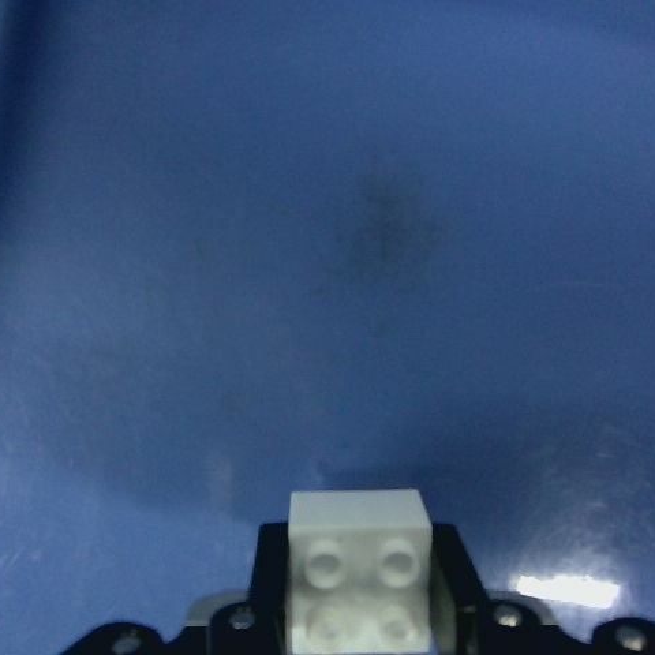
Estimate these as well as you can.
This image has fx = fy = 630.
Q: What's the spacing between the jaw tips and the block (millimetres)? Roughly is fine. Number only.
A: 20
